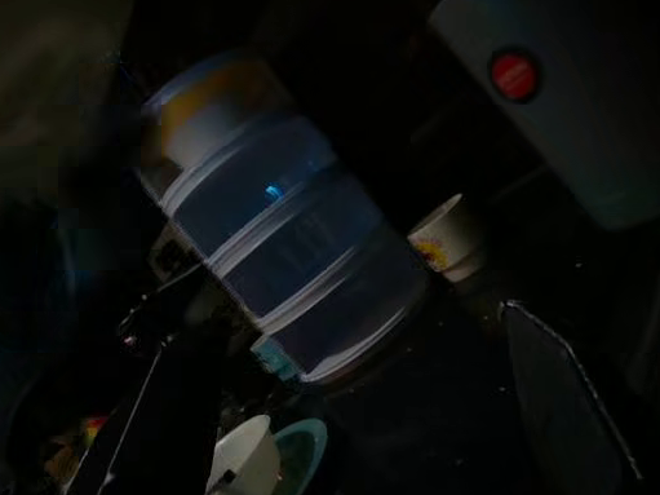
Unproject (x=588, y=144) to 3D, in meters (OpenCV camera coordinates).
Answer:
(0.209, -0.084, 0.422)

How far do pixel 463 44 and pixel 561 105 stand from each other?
0.096 meters

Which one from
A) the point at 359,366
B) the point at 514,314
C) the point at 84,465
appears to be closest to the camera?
the point at 84,465

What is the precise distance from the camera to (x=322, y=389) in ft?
2.155

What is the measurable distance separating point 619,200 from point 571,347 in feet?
1.341

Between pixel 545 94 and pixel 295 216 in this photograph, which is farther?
pixel 295 216

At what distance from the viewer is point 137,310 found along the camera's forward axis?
0.894 metres

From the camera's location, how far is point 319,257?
0.640 meters

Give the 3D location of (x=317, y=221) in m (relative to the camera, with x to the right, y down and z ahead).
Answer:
(-0.015, -0.033, 0.645)

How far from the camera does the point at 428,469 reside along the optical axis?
0.352 meters

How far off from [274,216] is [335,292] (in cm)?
11.8

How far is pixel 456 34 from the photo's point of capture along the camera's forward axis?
0.439m

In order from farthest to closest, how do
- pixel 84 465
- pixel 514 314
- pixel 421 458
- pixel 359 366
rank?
pixel 359 366, pixel 421 458, pixel 514 314, pixel 84 465

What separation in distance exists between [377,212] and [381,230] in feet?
0.086

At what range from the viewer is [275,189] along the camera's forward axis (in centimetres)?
64.1

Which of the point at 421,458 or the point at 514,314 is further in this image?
the point at 421,458

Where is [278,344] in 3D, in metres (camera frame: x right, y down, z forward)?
(-0.064, 0.121, 0.668)

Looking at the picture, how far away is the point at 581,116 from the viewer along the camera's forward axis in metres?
0.415

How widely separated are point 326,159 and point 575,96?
332 mm

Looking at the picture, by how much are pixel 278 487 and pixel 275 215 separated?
0.308 meters

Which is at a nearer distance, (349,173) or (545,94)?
(545,94)

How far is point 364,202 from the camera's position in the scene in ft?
2.247

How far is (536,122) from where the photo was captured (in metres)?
0.436
